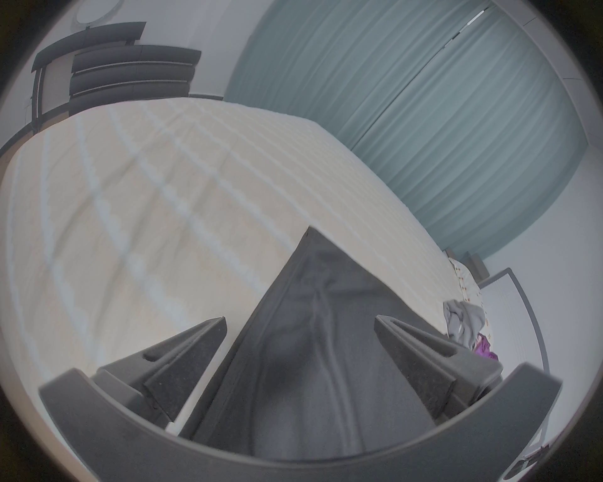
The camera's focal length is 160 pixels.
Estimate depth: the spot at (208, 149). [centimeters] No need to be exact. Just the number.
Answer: 24
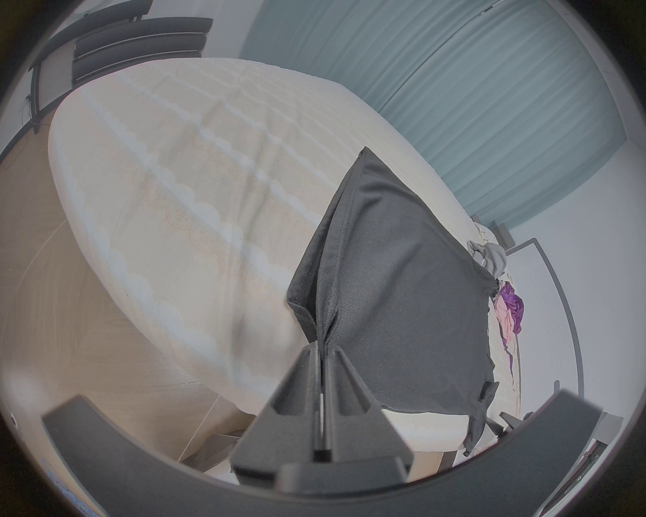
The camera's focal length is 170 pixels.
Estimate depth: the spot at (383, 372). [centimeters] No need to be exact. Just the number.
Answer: 15
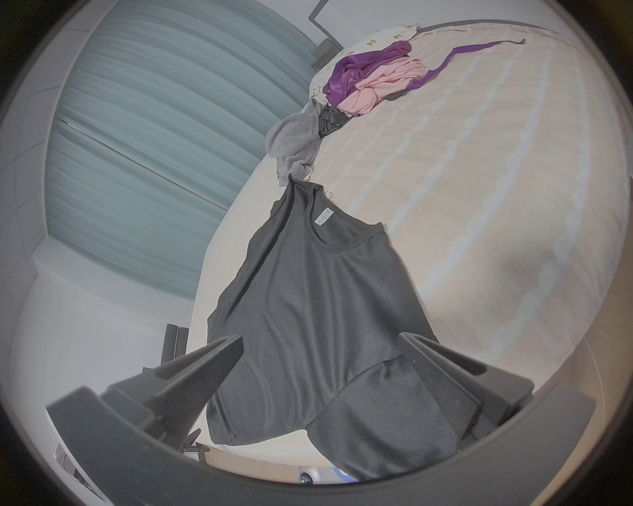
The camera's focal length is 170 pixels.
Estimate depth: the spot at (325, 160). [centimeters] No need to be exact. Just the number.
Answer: 37
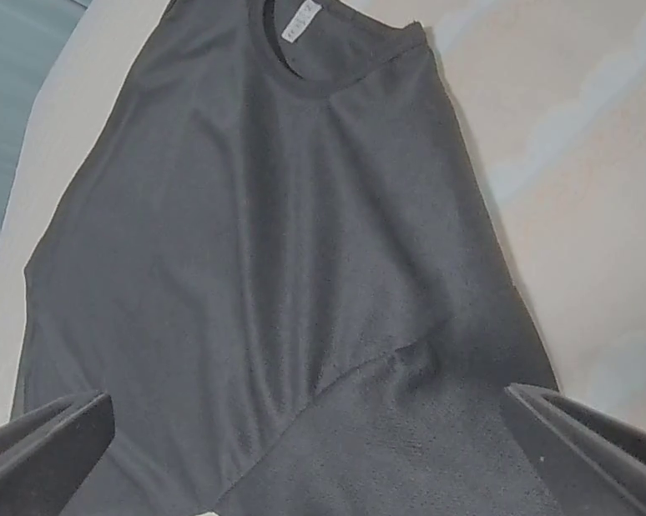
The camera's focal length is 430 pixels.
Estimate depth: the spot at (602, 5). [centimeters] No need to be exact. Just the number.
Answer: 13
